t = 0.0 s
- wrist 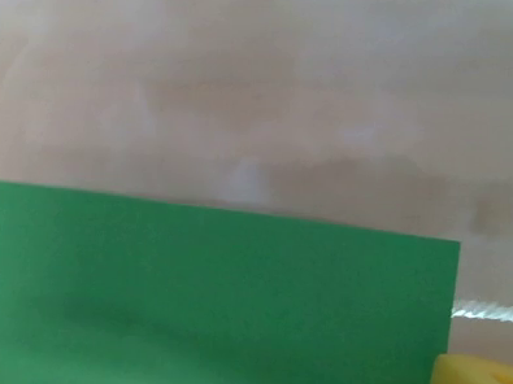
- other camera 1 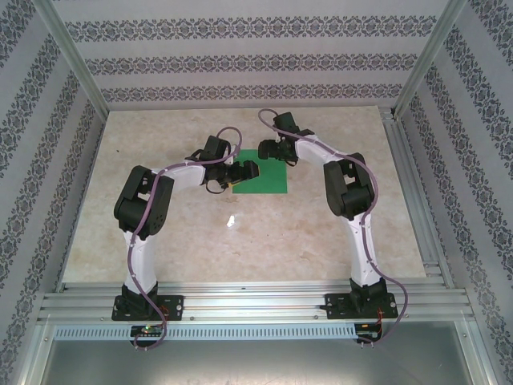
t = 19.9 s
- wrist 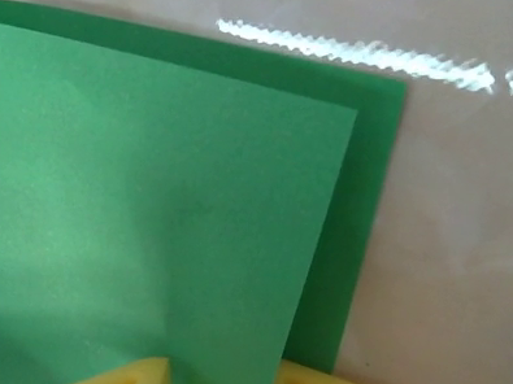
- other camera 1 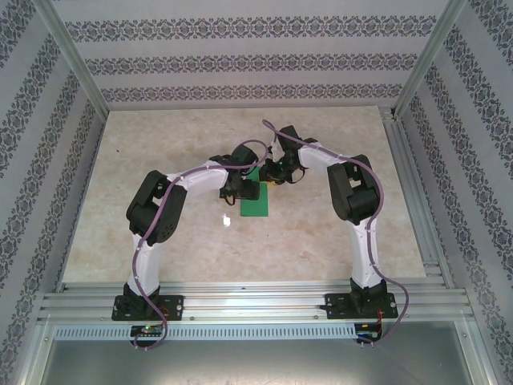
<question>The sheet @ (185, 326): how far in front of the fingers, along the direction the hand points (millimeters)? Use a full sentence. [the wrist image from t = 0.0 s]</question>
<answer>The forward offset of the sheet @ (185, 326) from the gripper's fingertips along the approach axis is 13 mm.</answer>
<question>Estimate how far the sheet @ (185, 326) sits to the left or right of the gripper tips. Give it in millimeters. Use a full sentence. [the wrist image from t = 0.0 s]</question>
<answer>Seen from the wrist camera, the sheet @ (185, 326) is offset from the fingertips by 6 mm left.</answer>
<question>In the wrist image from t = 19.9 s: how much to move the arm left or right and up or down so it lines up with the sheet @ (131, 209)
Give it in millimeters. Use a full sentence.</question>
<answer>The lateral and vertical move bringing the gripper in line with the sheet @ (131, 209) is 13 mm left and 33 mm up.</answer>
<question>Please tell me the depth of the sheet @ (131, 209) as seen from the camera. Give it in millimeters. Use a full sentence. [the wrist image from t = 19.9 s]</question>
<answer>From where the picture was taken, the sheet @ (131, 209) is about 83 mm away.</answer>
